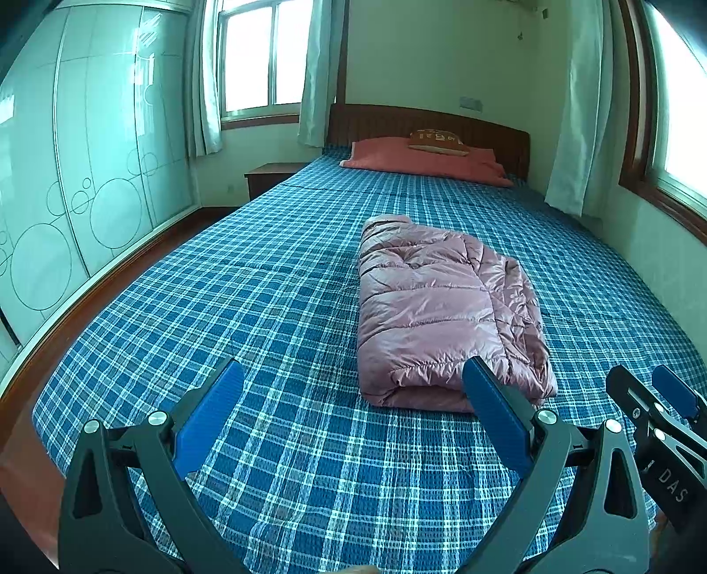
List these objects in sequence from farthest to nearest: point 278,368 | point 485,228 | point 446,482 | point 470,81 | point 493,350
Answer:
point 470,81 > point 485,228 > point 278,368 > point 493,350 > point 446,482

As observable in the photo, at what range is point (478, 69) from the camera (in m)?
1.320

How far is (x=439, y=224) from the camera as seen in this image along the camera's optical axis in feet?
2.460

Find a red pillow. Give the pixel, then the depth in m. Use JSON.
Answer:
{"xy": [424, 161], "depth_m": 1.357}

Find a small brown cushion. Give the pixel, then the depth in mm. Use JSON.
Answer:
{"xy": [437, 140], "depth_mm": 1371}

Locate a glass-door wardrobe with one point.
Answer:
(66,198)

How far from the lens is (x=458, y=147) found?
135.4cm

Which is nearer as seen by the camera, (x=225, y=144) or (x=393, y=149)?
(x=393, y=149)

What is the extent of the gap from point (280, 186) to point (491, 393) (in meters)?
1.097

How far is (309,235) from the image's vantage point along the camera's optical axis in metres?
0.653

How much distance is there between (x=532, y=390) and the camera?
24.9 cm

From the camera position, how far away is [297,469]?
0.759 ft

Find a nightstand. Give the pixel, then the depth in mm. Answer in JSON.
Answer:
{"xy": [269, 176], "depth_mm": 1697}

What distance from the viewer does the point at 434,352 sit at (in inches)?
10.90

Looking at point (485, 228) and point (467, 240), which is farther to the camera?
point (485, 228)

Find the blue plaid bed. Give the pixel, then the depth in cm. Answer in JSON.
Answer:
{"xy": [247, 310], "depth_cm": 42.1}

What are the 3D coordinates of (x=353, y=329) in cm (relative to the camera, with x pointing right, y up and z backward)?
(0.1, -6.3, -40.2)

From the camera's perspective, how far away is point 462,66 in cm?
133.9

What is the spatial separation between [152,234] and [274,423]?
2132 millimetres

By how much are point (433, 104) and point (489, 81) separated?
485mm

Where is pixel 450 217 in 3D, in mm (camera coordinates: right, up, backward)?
(312, 223, -812)

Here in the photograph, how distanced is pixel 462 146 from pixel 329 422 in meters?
1.590
